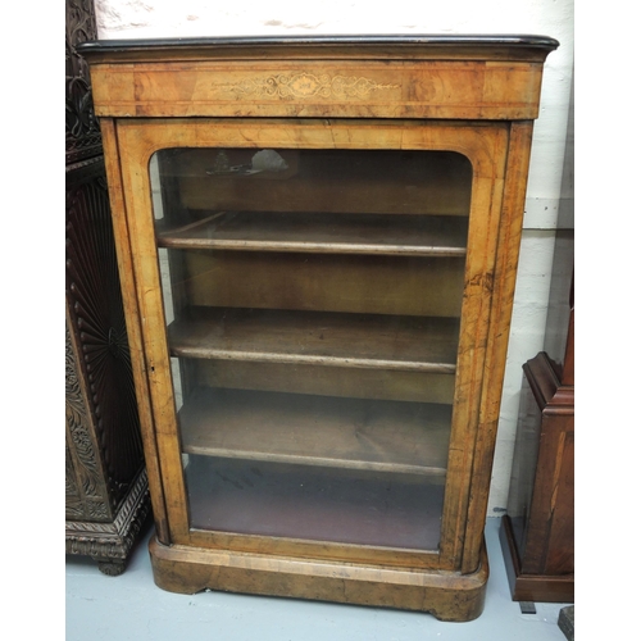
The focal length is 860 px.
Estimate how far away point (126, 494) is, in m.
1.941
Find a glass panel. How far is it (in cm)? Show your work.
Pixel: (313, 337)
Opposite edges: (298, 153), (328, 537)
Size in pixels = √((328 - 298)² + (537 - 153)²) = 385 px
Physical size ≈ 76.4 cm
Distance from the camera = focal length · physical size / size in pixels = 860 · 76.4 / 385 = 170.7 cm
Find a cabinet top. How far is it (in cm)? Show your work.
Pixel: (319, 78)
Opposite edges: (92, 78), (539, 74)
Size in pixels = √((539 - 92)² + (78 - 74)²) = 447 px
Physical size ≈ 72.7 cm
Distance from the camera = focal length · physical size / size in pixels = 860 · 72.7 / 447 = 139.9 cm
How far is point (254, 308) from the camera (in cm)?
175.9
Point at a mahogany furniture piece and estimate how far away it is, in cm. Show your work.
Pixel: (318, 303)
Opposite edges: (308, 41), (333, 600)
Size in pixels = √((333 - 308)² + (600 - 41)²) = 560 px
Physical size ≈ 105.6 cm
Distance from the camera = focal length · physical size / size in pixels = 860 · 105.6 / 560 = 162.2 cm
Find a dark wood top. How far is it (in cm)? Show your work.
Pixel: (328, 46)
Opposite edges: (78, 50), (555, 46)
Size in pixels = √((555 - 78)² + (50 - 46)²) = 477 px
Physical size ≈ 76.1 cm
Distance from the camera = focal length · physical size / size in pixels = 860 · 76.1 / 477 = 137.2 cm
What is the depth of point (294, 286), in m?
1.738
